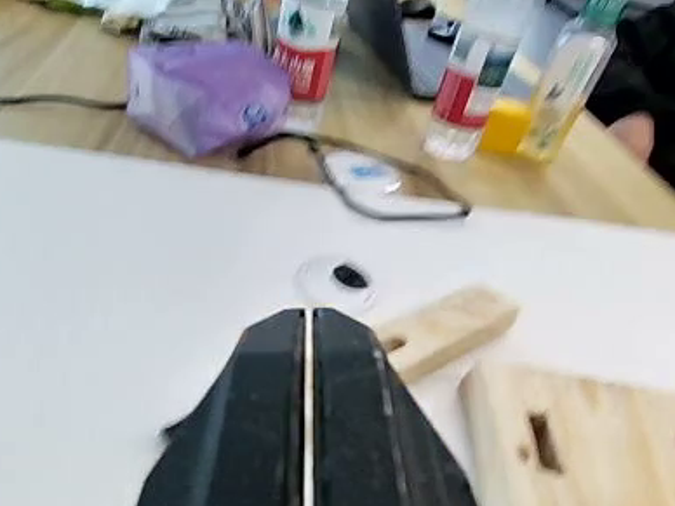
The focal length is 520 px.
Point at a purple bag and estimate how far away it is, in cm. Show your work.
Position in the image: (200, 94)
Opposite edges: (129, 99), (289, 99)
Span in the image = 289 - 129 = 160 px
Real span: about 15.3 cm
Depth = focal length * real span / span in the image = 520 * 15.3 / 160 = 49.7 cm
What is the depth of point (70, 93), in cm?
51.8
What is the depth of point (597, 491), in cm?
25.0
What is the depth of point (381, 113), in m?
0.62
